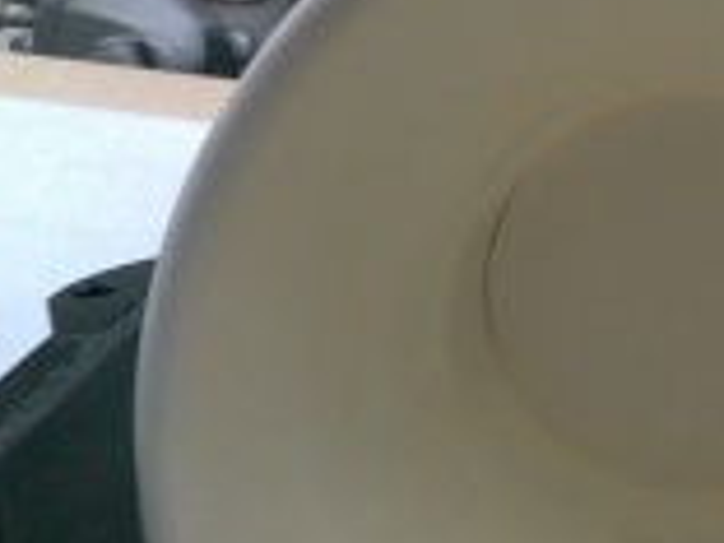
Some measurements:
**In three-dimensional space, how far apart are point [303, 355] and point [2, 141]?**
43.3 cm

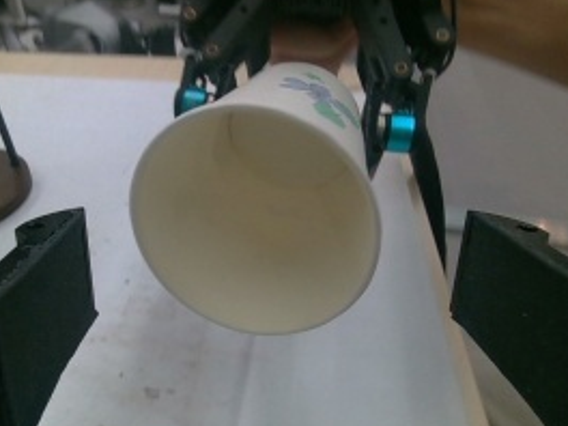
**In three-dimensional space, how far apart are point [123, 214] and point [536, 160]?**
161.9 cm

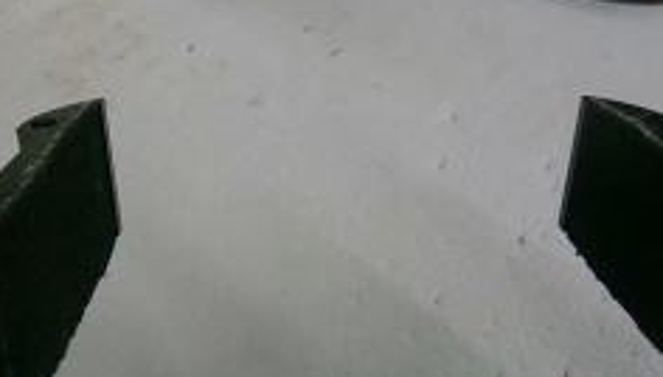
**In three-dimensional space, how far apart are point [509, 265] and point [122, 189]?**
9.5 cm

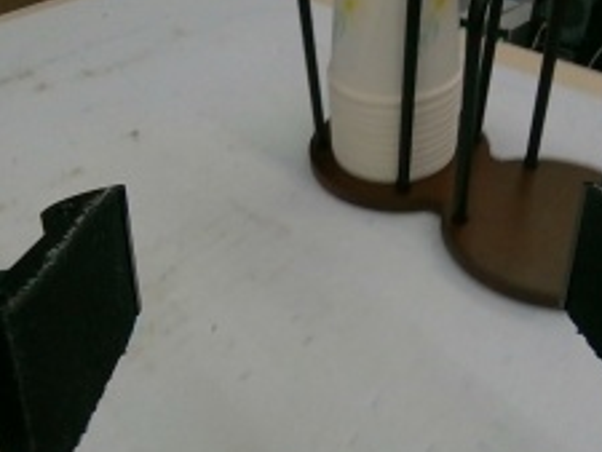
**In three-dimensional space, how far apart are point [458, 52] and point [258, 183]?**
13.3 cm

